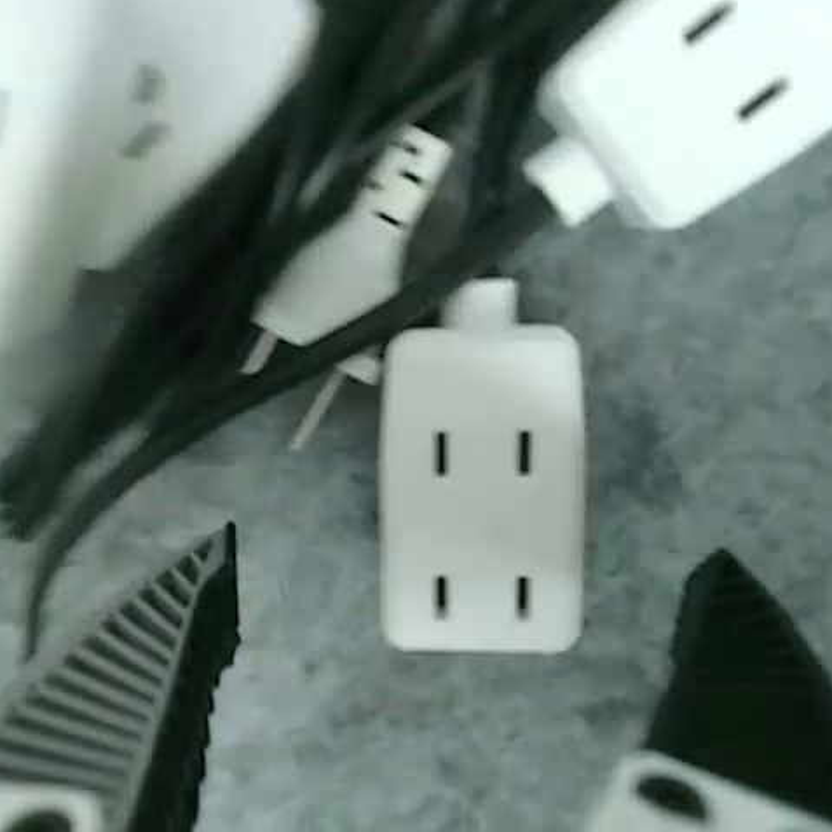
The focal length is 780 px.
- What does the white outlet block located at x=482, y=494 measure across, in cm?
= 3.1
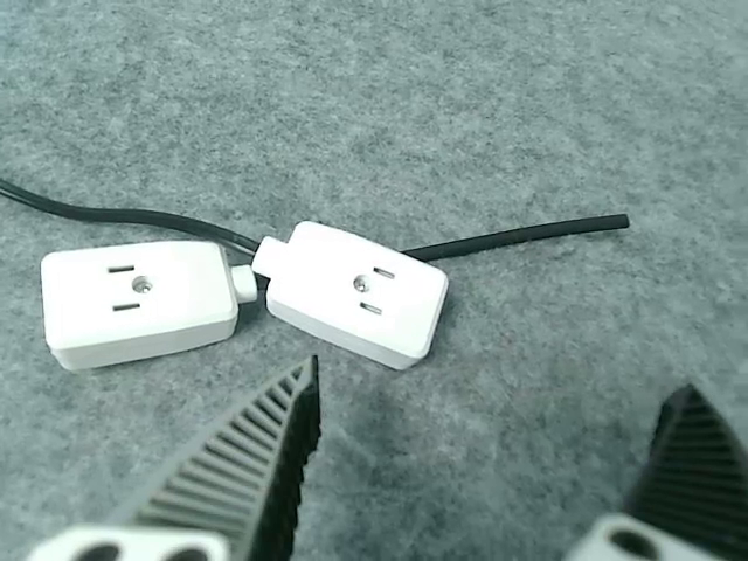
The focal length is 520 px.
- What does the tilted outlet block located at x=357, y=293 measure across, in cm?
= 2.9
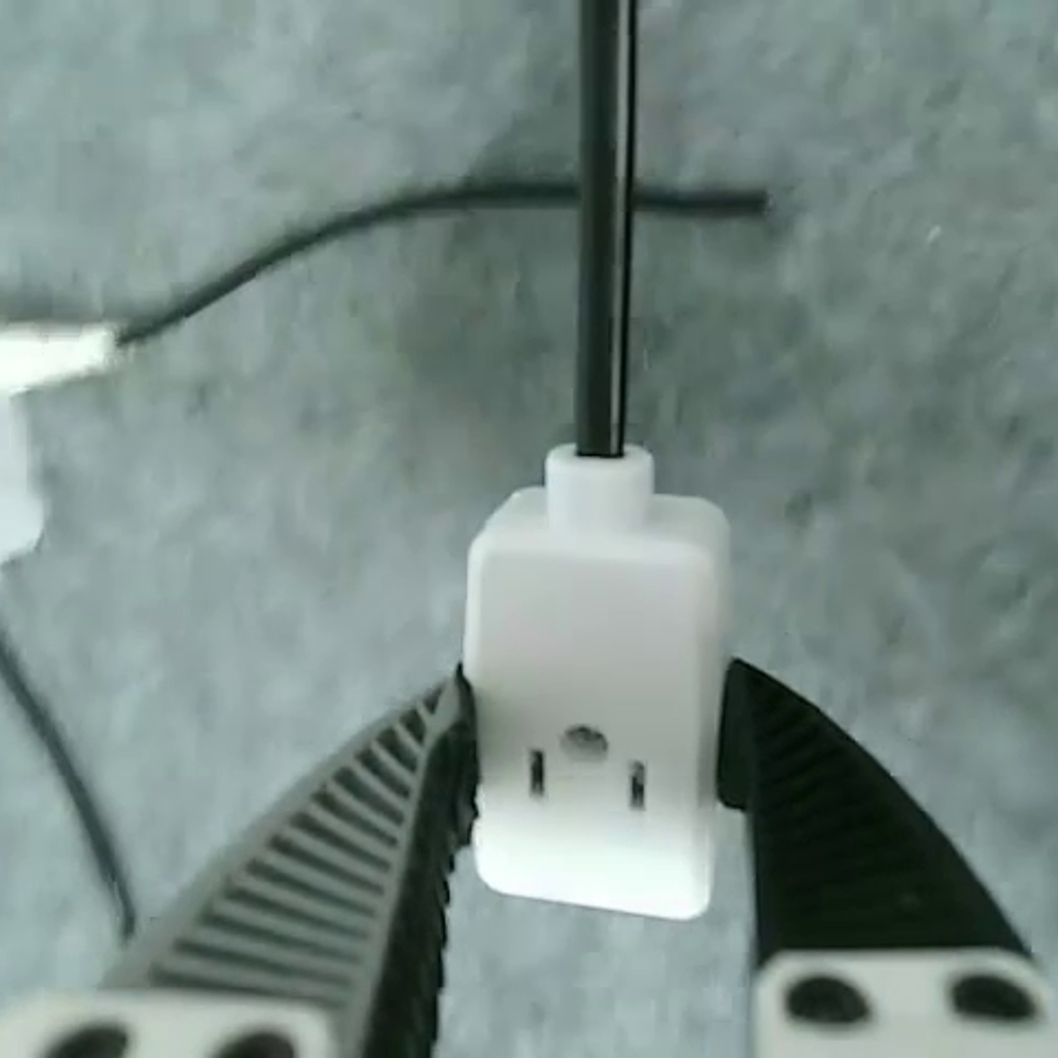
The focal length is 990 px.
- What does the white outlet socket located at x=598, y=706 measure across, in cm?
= 3.1
